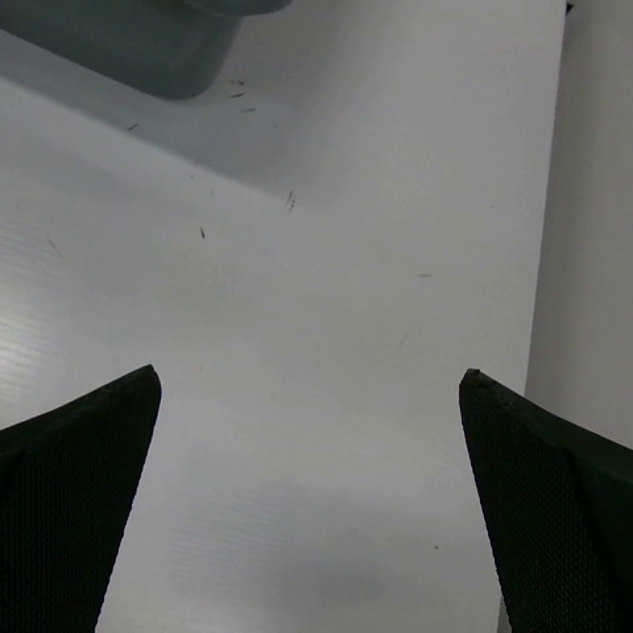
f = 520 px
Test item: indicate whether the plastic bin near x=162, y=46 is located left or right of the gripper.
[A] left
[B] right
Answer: [A] left
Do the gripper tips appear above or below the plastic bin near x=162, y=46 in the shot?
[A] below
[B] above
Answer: [A] below
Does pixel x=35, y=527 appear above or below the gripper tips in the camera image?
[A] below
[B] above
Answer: [A] below
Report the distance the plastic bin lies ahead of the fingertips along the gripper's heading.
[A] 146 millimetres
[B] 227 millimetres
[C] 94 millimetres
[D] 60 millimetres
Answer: [B] 227 millimetres
